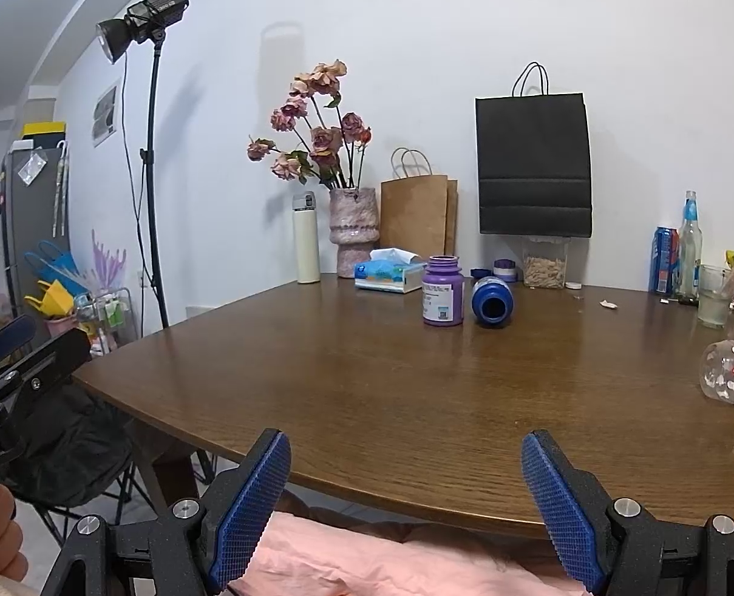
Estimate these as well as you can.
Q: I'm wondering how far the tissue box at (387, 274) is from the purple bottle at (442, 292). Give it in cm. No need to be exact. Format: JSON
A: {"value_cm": 26}
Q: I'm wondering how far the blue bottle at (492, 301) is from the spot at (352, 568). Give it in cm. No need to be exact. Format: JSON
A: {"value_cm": 41}
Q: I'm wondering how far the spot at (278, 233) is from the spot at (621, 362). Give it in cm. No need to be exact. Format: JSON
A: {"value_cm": 107}
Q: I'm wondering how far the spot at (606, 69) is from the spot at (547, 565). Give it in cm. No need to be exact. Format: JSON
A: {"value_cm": 101}
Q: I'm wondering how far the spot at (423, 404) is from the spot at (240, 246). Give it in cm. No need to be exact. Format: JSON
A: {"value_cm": 113}
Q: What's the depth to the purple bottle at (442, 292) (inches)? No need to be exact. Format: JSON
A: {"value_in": 21}
